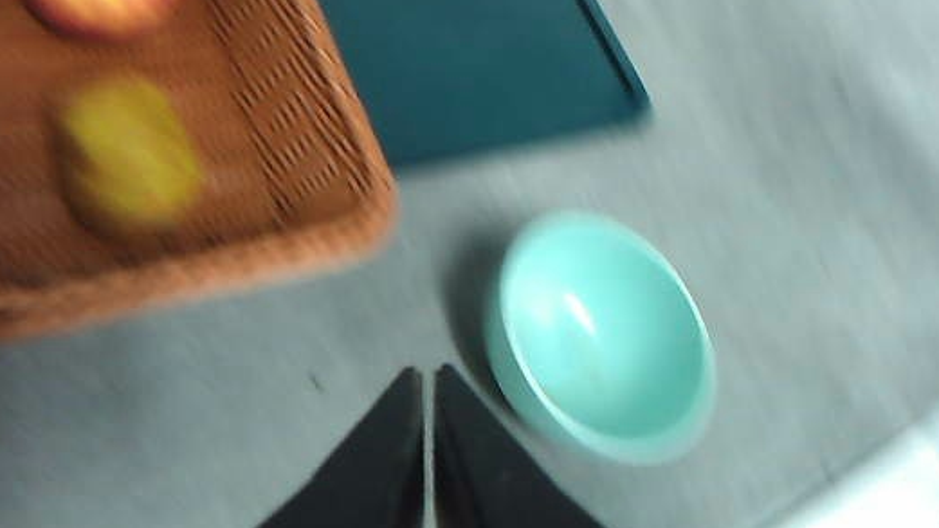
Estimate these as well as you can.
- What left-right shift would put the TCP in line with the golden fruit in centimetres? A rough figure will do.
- In the left-right direction, the golden fruit is displaced from the claw by 12 centimeters left.
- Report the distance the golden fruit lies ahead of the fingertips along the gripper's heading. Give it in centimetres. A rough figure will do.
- In the gripper's forward direction, the gap from the tips to the golden fruit measures 21 centimeters.
